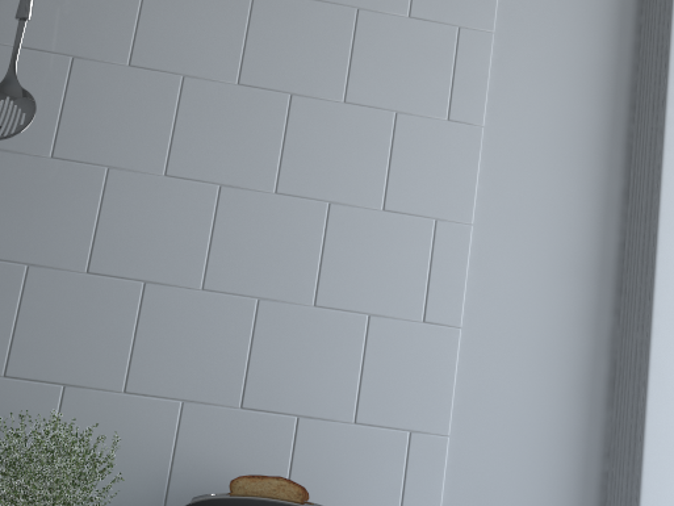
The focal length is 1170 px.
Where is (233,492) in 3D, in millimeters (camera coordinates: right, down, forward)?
(-133, 308, 1514)

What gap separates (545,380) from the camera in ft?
5.77

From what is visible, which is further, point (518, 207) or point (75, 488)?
point (518, 207)

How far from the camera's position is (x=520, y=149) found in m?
1.86

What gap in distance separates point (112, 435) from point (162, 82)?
546mm

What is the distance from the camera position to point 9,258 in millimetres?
1752

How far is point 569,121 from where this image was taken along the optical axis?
1.88 metres

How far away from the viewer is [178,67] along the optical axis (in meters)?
1.85

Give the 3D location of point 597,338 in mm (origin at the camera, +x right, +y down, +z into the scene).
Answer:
(404, 133, 1782)

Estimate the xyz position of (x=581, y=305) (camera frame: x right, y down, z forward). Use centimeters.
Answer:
(38, 8, 179)

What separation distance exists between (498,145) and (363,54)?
26 centimetres

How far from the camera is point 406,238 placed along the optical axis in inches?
71.0

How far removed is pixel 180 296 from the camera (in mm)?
1754

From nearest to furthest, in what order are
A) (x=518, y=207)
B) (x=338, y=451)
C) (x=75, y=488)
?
(x=75, y=488)
(x=338, y=451)
(x=518, y=207)

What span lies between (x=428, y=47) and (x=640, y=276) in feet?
1.65

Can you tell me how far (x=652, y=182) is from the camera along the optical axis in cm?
179

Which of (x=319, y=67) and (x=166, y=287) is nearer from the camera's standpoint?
(x=166, y=287)

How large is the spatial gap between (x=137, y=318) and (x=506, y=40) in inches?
29.2

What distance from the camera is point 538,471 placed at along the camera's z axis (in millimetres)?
1719

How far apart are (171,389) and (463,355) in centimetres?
43

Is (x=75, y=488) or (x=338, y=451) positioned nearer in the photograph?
(x=75, y=488)

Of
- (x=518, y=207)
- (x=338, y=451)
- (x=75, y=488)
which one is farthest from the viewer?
(x=518, y=207)

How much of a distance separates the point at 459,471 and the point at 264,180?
53 cm
